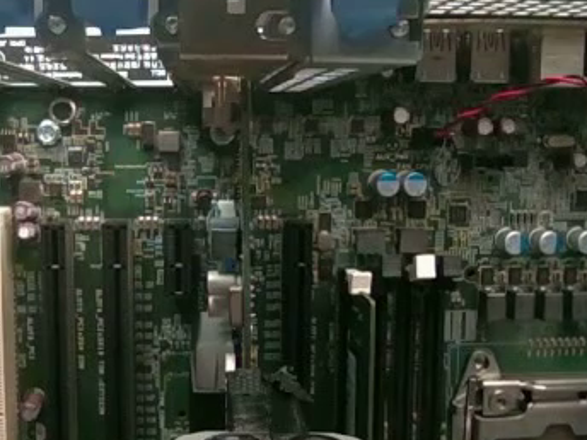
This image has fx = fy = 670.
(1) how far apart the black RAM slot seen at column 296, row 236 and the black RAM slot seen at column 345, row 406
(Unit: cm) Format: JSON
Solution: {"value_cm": 6.3}
